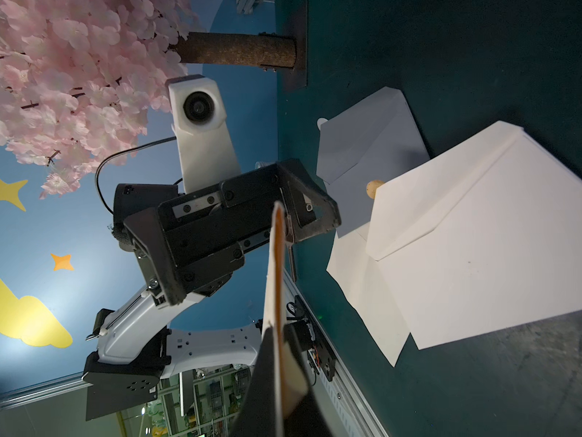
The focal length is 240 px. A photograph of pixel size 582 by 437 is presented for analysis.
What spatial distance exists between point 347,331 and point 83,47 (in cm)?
60.2

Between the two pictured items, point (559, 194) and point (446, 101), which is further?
point (446, 101)

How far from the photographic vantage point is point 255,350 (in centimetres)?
51.9

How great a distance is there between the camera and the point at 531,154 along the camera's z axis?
0.188m

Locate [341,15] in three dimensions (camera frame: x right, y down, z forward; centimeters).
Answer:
(7.7, -29.1, 36.7)

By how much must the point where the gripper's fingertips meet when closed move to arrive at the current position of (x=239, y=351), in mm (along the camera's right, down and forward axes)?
(-99, 203, 405)

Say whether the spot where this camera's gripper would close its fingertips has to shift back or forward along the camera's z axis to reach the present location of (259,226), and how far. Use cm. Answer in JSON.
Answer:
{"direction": "forward", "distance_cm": 10.0}

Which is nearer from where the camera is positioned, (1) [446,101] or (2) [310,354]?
(1) [446,101]

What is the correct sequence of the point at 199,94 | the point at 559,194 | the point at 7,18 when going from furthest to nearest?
the point at 7,18, the point at 559,194, the point at 199,94

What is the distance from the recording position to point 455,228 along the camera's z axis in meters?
0.249

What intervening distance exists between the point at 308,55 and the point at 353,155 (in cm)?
24.1

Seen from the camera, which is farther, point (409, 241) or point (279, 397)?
point (409, 241)

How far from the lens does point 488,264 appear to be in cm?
22.7

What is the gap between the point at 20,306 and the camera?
0.644 metres

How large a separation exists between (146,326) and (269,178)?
31.8 cm

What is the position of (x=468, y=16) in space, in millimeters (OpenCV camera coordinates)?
(151, -161, 211)

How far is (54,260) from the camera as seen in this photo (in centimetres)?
64.3

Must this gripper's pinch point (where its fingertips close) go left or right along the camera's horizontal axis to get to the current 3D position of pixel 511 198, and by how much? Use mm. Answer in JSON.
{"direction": "right", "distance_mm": 178}

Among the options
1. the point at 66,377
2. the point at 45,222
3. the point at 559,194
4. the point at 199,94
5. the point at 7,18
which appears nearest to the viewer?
the point at 199,94

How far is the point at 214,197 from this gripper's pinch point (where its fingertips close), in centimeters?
12.0

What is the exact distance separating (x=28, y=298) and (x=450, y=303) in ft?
3.218

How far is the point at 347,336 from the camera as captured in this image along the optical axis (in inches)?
18.48

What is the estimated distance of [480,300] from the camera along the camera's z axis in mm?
238

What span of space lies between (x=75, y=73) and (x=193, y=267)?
38.3cm

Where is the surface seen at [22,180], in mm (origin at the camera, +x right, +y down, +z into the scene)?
(-680, -88, 566)

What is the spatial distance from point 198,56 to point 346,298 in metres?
0.519

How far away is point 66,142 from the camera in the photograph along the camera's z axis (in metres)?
0.353
